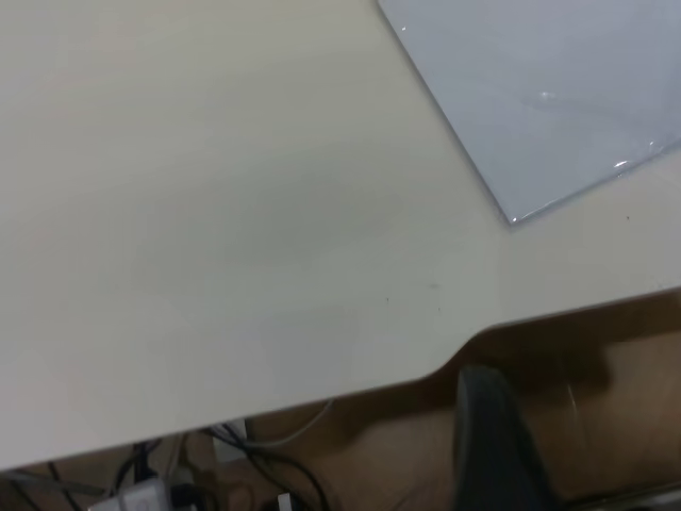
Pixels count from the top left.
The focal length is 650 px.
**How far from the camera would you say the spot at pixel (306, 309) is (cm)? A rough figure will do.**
47 centimeters

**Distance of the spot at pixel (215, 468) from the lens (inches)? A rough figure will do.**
48 inches

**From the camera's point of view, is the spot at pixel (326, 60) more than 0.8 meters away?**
Nope

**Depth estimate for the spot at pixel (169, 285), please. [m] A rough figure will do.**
0.47 meters

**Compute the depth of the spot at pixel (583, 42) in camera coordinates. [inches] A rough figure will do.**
20 inches

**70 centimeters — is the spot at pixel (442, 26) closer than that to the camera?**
Yep

